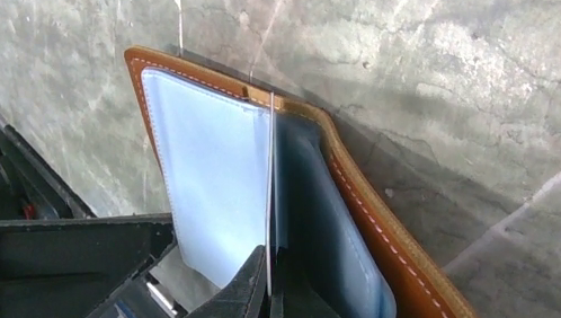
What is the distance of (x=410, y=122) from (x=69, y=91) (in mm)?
219

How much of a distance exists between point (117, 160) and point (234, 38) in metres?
0.14

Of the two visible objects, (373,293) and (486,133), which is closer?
(486,133)

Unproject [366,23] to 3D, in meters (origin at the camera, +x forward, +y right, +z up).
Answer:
(0.113, 0.020, 0.031)

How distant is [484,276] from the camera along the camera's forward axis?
11.2cm

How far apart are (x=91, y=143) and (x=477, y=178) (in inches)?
9.02

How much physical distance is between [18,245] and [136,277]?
1.88 inches

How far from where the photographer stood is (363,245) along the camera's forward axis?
0.401 feet

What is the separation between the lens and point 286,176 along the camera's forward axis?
143mm

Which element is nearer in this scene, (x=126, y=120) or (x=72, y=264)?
(x=72, y=264)

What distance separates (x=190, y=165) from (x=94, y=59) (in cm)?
9.2

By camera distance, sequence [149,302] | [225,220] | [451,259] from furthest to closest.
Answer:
[149,302] → [225,220] → [451,259]

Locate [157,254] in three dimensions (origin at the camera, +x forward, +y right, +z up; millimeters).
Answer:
(207, -52, -41)

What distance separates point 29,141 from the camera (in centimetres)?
38.3

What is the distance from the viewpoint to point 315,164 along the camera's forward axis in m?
0.13

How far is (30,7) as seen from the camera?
270 millimetres

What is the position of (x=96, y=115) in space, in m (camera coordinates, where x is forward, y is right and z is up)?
(0.257, -0.095, 0.022)

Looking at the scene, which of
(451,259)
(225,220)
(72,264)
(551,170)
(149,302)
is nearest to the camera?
(551,170)

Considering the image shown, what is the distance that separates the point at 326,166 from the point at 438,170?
0.098ft

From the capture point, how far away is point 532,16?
8.7 cm

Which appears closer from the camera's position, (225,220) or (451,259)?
(451,259)

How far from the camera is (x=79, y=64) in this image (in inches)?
9.81

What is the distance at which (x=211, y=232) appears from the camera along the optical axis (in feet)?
0.62
